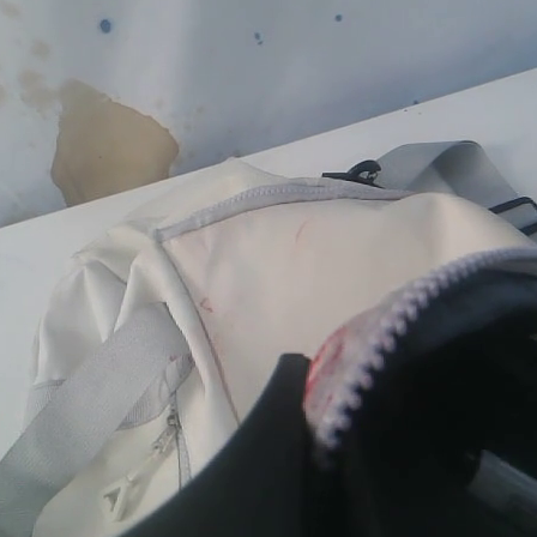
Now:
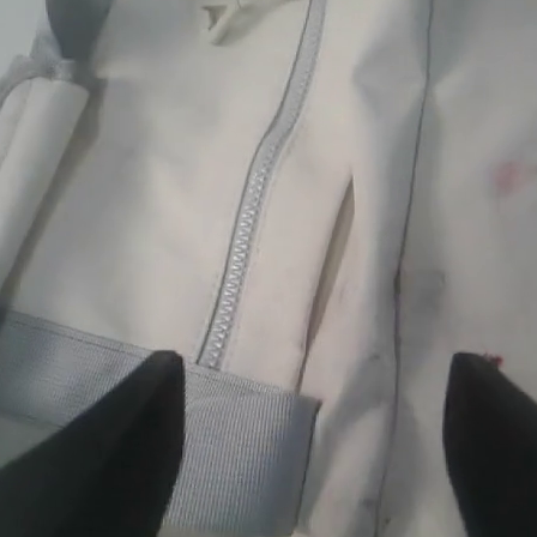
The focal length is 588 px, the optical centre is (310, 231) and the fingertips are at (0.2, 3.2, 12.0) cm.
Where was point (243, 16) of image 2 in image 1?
[135, 487]
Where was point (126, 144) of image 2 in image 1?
out of view
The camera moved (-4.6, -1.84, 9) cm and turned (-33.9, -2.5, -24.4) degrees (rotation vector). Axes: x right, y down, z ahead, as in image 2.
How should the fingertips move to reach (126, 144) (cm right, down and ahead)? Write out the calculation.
In image 1: out of view, so can't triangulate
Depth by eye ≈ 23.9 cm
Right of the camera = (x - centre x) × depth / focal length = (126 - 310) × 23.9 / 588 = -7.5 cm
Down from the camera = (y - centre y) × depth / focal length = (144 - 231) × 23.9 / 588 = -3.5 cm
From the fingertips = (right, down, depth) - fingertips = (-7.5, -3.5, 23.9) - (0.2, 3.2, 12.0) = (-7.7, -6.7, 11.9) cm
Between the fingers? no
